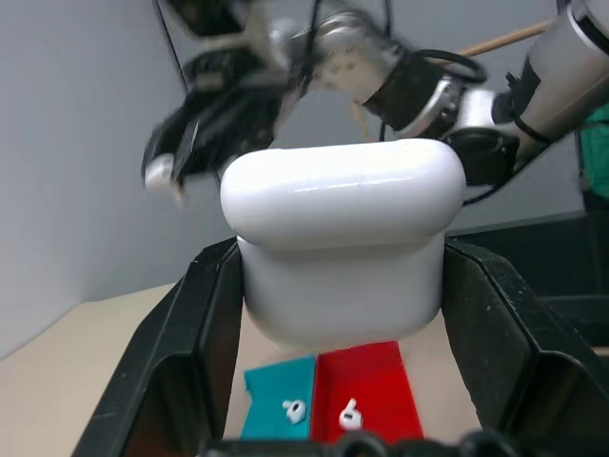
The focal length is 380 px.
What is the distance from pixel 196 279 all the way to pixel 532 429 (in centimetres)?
6.7

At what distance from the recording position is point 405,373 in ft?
1.007

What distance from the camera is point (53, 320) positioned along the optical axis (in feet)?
2.460

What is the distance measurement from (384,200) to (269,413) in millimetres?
287

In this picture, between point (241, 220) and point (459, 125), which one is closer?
point (241, 220)

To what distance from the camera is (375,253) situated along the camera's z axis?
84mm

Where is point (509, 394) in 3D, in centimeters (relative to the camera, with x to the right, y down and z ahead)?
(3.5, 2.8, 6.3)

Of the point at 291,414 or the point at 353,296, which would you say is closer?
the point at 353,296

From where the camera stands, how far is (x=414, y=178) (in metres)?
0.074

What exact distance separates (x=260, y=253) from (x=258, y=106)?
157 millimetres

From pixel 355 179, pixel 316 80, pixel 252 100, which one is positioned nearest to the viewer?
pixel 355 179

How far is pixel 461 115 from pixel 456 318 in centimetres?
27.7

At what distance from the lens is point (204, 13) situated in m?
0.212

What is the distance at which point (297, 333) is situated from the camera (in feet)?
0.301

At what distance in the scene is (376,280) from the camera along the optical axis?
8.7 cm

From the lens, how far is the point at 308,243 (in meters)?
0.079

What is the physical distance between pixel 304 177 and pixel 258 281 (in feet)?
0.094

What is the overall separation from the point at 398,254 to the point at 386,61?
0.265m

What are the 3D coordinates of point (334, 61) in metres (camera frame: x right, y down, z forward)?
(0.023, -0.133, 0.294)

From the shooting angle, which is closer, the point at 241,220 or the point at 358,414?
the point at 241,220

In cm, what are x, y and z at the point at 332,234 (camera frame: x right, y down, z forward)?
(0.6, 0.1, 7.7)

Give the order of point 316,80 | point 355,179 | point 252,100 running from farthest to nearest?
point 316,80 → point 252,100 → point 355,179

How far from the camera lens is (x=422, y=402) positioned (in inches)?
10.79
